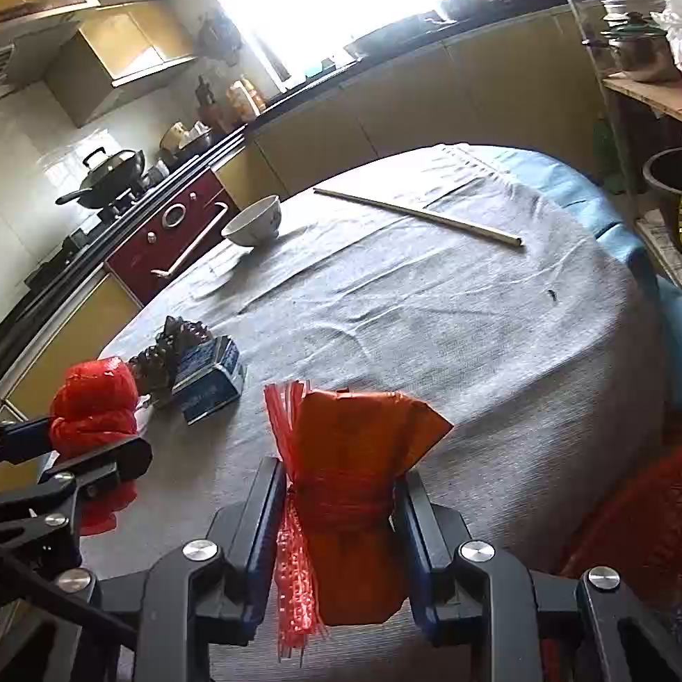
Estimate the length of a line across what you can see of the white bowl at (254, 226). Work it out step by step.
Physical span: about 9.9 cm
Edges: (227, 239), (280, 213)
Span in the image = sqrt((280 - 227)^2 + (239 - 213)^2) = 59 px
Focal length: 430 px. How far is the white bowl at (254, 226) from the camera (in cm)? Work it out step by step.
Depth = focal length * physical span / span in the image = 430 * 9.9 / 59 = 72.2 cm
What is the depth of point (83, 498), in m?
0.139
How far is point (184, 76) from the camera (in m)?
1.875
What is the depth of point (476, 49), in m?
1.134
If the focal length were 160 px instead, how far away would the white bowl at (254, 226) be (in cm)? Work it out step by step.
Depth = focal length * physical span / span in the image = 160 * 9.9 / 59 = 26.8 cm
